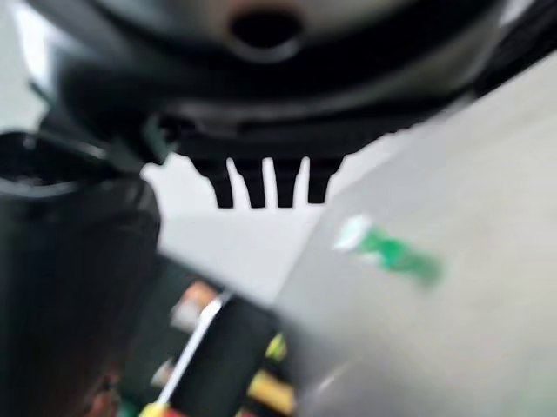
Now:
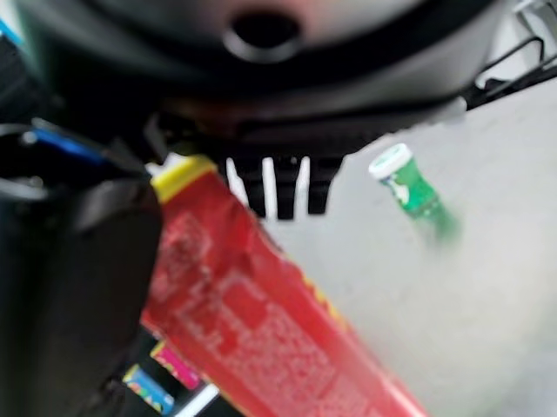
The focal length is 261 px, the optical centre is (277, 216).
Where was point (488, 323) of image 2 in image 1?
[476, 391]
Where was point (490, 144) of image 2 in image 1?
[491, 152]
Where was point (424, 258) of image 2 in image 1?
[437, 303]
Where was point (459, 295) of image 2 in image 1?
[460, 355]
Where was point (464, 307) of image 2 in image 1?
[462, 370]
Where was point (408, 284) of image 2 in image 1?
[426, 333]
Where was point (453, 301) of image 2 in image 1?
[456, 360]
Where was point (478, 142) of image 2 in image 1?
[482, 146]
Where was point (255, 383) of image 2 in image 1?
out of view
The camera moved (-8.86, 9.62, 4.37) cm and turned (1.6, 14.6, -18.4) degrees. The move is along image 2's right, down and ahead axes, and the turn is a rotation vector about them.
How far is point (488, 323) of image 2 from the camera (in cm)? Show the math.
In image 1: (476, 391)
Lens distortion: small
Corrected for the turn = (476, 391) rotated by (-1.6, -14.6, 18.4) degrees = (334, 419)
Shift in x = 334 - 488 = -154 px
Pixels from centre = 334 - 277 = 57 px
Depth = (focal length * move right - pixels from centre * move ahead) / shift = (261 * (-8.86) - 57 * 4.37) / (-154) = (-2312.46 - 249.09) / (-154) = -2561.55 / (-154) = 16.6 cm
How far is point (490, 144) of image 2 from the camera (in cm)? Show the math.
In image 1: (491, 152)
Lens distortion: small
Corrected for the turn = (491, 152) rotated by (-1.6, -14.6, 18.4) degrees = (404, 219)
Shift in x = 404 - 490 = -86 px
Pixels from centre = 404 - 277 = 127 px
Depth = (focal length * move right - pixels from centre * move ahead) / shift = (261 * (-8.86) - 127 * 4.37) / (-86) = (-2312.46 - 554.99) / (-86) = -2867.45 / (-86) = 33.3 cm
